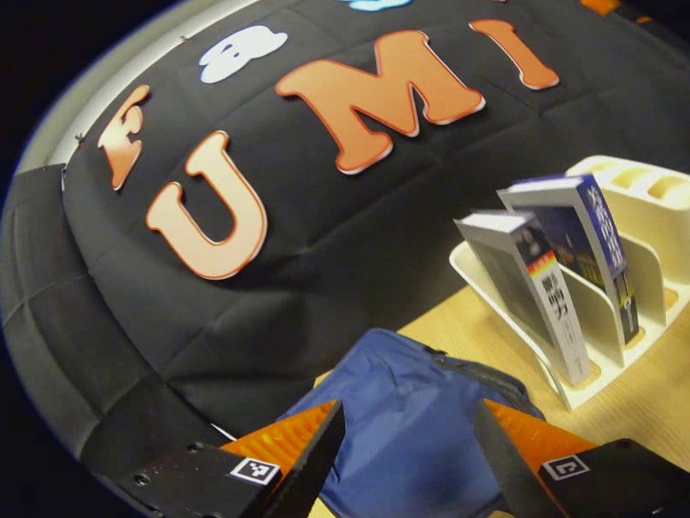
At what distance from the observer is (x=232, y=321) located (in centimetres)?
64.4

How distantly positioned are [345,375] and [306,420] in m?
0.39

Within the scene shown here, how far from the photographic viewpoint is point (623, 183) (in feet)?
0.83

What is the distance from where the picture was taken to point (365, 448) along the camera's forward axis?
287mm

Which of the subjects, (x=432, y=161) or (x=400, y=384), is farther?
(x=432, y=161)

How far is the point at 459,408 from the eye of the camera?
267 mm

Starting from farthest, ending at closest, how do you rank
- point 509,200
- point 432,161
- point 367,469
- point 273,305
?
point 273,305, point 432,161, point 509,200, point 367,469

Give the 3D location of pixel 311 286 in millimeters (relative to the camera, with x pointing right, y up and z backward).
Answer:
(-81, -73, -641)

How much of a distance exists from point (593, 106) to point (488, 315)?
0.62m

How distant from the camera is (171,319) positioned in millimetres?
609

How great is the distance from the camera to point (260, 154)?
0.51m

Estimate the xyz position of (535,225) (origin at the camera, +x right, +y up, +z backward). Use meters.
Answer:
(0.157, 0.036, -0.188)

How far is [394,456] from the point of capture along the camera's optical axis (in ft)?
0.82

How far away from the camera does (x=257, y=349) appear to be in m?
0.68

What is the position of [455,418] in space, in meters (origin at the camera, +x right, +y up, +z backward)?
(0.123, -0.219, -0.257)

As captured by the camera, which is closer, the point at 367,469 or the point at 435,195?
the point at 367,469

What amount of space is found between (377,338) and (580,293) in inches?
14.67

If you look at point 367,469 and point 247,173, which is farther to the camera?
point 247,173

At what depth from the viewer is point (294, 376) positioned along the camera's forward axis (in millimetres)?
742

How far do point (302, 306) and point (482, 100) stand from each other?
0.66m

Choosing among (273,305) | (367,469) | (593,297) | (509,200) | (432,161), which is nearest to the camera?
(593,297)

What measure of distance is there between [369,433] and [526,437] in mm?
314

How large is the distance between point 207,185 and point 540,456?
2.195 ft
